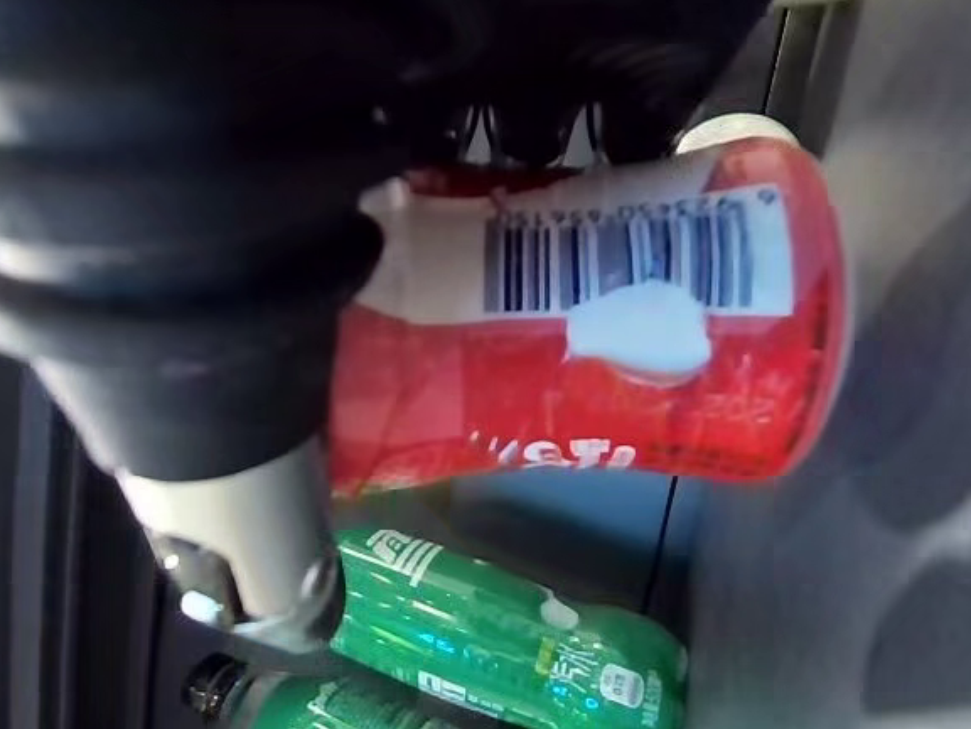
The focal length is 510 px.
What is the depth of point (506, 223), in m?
0.086
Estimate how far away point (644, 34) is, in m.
0.071
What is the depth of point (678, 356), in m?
0.081
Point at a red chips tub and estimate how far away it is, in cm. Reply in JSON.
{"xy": [643, 316], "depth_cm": 8.1}
